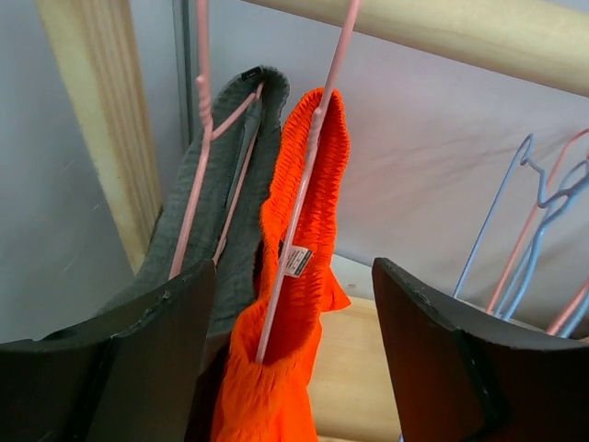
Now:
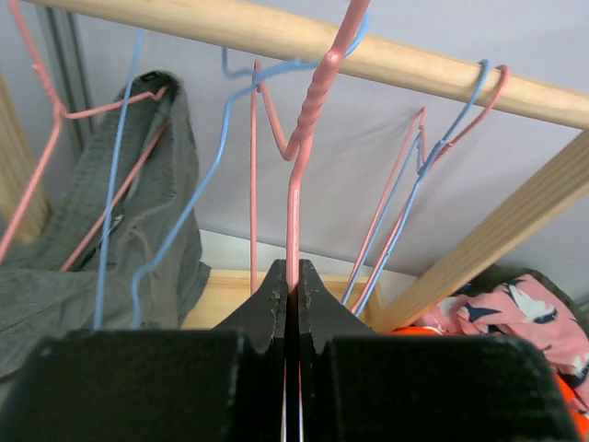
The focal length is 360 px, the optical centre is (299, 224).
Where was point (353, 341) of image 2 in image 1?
on the gripper
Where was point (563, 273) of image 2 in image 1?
out of view
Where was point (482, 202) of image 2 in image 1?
out of view
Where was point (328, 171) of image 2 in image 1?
[454, 198]
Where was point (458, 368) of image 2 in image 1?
on the gripper
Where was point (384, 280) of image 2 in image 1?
hidden
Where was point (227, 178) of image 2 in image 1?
hidden
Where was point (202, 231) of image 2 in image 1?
hidden
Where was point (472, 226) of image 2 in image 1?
out of view
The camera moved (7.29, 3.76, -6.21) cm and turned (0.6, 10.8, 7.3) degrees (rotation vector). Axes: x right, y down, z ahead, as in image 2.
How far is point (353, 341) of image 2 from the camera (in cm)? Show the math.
In image 1: it moves with the camera, so can't triangulate
Estimated depth ≈ 3.4 cm
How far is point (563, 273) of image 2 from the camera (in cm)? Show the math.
In image 1: out of view, so can't triangulate
Estimated depth ≈ 84.4 cm
